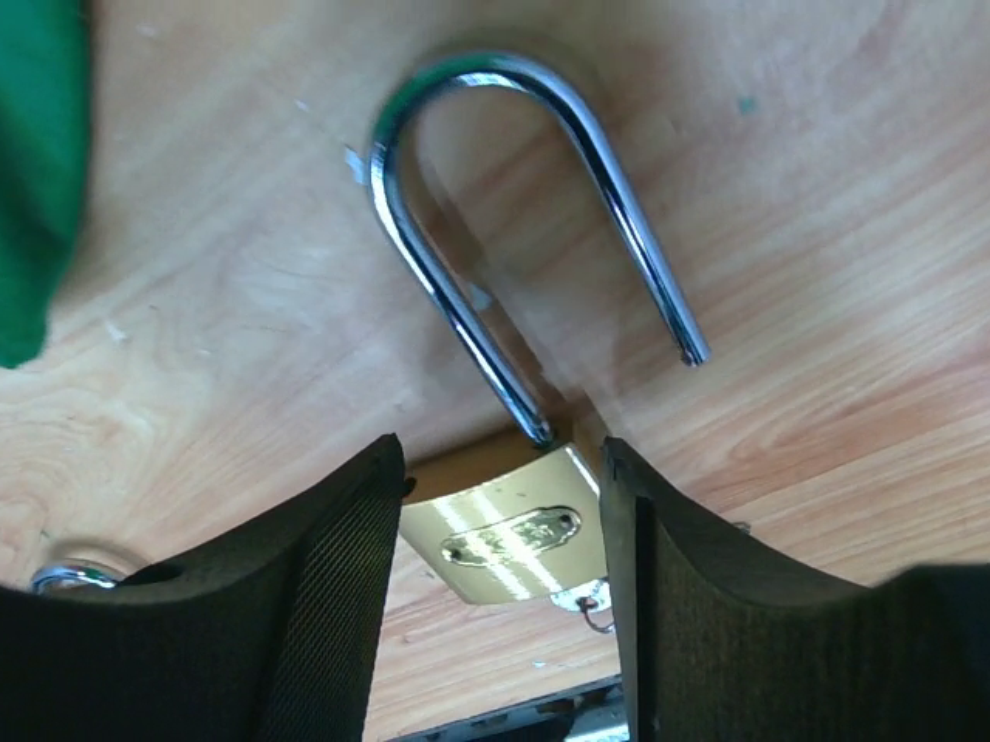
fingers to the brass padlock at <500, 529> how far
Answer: Around 28 mm.
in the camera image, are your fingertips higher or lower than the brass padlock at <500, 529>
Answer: Higher.
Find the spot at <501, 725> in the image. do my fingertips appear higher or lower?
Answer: Higher.
